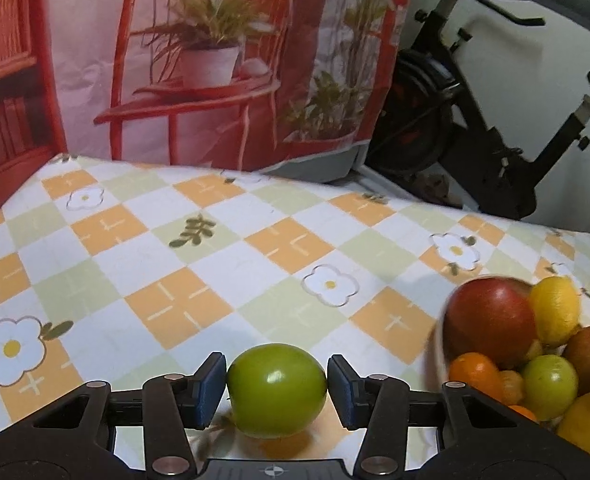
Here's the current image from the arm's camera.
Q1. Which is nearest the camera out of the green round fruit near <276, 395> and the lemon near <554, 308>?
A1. The green round fruit.

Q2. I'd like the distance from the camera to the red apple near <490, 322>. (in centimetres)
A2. About 19.2 centimetres.

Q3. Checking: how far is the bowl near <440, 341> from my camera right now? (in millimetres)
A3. About 207 millimetres.

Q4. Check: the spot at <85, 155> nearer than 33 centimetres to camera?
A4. No.

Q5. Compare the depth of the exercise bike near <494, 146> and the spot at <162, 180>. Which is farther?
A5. The exercise bike near <494, 146>.

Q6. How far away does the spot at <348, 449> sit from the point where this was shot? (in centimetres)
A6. About 17.0 centimetres.

